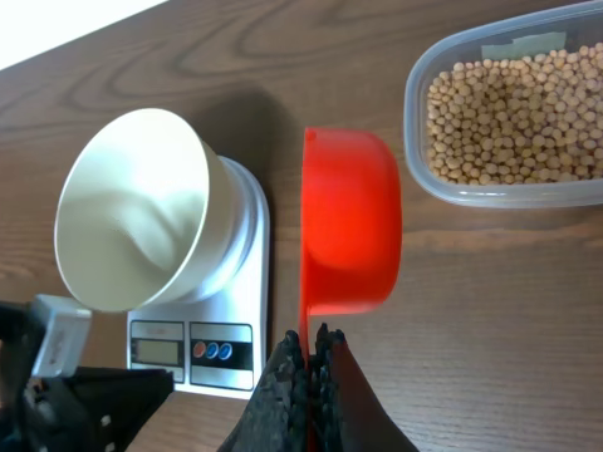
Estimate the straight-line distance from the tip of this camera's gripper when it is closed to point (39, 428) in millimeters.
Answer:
222

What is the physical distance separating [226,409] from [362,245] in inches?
12.60

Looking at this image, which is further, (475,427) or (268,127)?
(268,127)

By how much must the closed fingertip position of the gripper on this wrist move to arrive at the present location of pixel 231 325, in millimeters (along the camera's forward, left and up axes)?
(257, 59, -52)

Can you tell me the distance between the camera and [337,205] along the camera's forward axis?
9.4 centimetres

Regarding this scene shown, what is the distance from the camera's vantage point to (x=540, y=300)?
0.912 feet

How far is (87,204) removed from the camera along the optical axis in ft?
1.22

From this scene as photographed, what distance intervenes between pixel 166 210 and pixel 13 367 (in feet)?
0.61

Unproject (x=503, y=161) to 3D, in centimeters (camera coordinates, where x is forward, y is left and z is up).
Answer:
(25.4, -12.6, 4.0)

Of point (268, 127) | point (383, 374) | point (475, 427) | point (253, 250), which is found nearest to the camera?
point (475, 427)

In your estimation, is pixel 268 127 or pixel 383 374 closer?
pixel 383 374

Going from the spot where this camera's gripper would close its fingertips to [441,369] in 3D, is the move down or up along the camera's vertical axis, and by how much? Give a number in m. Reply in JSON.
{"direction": "down", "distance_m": 0.070}

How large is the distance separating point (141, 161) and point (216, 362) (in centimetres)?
19.6

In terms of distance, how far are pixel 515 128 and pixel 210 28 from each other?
14.37 inches

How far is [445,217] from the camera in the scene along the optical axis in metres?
0.32

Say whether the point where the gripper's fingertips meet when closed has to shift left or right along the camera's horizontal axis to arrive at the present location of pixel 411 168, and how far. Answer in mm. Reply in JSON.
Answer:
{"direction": "right", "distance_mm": 72}

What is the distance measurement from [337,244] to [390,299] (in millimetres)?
243

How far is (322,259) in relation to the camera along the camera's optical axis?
9.2cm

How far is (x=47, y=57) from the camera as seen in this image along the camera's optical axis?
0.61m

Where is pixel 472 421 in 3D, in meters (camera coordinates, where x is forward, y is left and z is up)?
(0.280, -0.118, -0.134)

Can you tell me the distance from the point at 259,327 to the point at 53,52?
55.8 centimetres

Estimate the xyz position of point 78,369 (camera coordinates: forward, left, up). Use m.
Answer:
(0.288, 0.159, -0.103)

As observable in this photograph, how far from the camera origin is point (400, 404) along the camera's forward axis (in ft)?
0.99

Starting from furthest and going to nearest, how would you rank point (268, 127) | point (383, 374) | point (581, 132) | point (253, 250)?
point (268, 127), point (253, 250), point (383, 374), point (581, 132)

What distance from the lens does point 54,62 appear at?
1.982 feet

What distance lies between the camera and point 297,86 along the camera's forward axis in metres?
0.40
